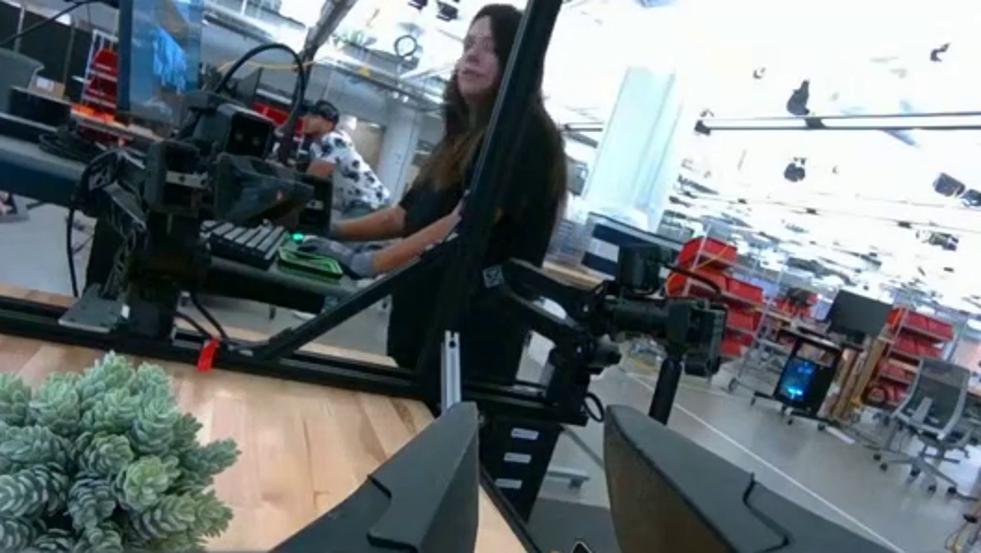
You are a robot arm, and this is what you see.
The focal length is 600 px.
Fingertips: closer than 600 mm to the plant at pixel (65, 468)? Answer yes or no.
yes
